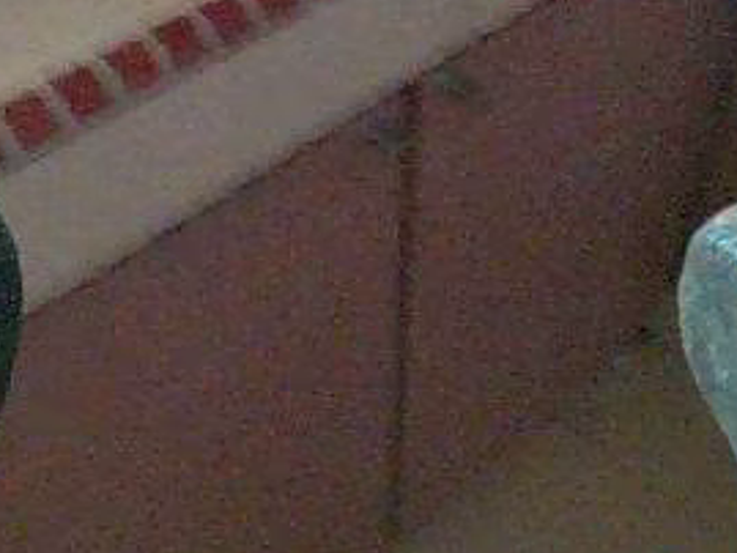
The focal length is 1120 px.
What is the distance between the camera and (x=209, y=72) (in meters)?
0.359

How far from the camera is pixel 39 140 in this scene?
1.060ft

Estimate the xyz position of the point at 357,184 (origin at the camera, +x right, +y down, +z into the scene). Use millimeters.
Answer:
(-6, -47, 552)

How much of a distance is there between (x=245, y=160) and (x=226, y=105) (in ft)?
0.096

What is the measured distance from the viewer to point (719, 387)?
0.098 meters

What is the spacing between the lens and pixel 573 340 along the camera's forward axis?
92.4 centimetres

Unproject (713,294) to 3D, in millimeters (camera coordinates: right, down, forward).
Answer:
(30, 1, 98)

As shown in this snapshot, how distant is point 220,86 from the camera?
0.366 metres

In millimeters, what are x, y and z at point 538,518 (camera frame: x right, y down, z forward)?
(136, 195, 920)

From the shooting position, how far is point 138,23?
1.131 feet

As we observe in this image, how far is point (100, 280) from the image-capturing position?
1.473 ft

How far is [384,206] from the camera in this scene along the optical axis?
0.585 meters

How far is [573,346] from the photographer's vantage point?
3.056ft
